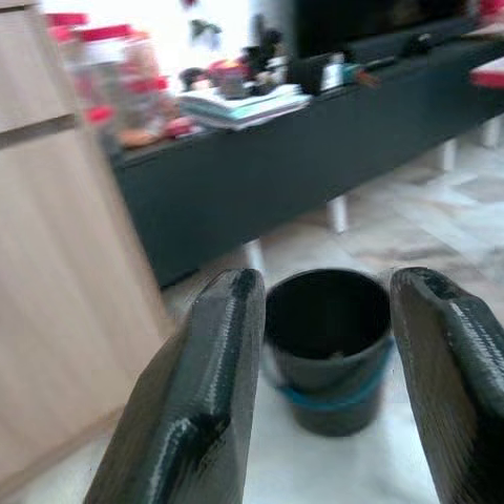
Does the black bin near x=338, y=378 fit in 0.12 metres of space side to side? No
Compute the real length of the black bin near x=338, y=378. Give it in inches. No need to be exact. 14 inches
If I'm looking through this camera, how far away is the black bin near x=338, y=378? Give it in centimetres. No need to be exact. 80 centimetres
